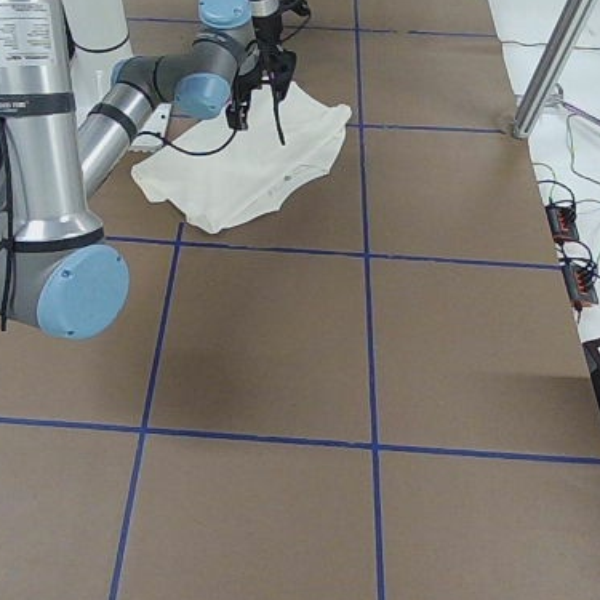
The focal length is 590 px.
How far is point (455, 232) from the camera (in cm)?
127.0
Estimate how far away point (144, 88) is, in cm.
92.6
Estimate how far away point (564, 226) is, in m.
1.38
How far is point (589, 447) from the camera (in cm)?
100.2
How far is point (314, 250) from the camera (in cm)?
124.4
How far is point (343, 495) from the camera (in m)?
0.96
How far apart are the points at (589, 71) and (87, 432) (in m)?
1.72
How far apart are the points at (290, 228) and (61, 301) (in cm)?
69.5
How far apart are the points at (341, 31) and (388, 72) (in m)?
0.22
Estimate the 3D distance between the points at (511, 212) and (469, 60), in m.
0.55
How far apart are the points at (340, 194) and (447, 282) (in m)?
0.31
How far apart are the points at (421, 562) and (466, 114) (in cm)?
105.8
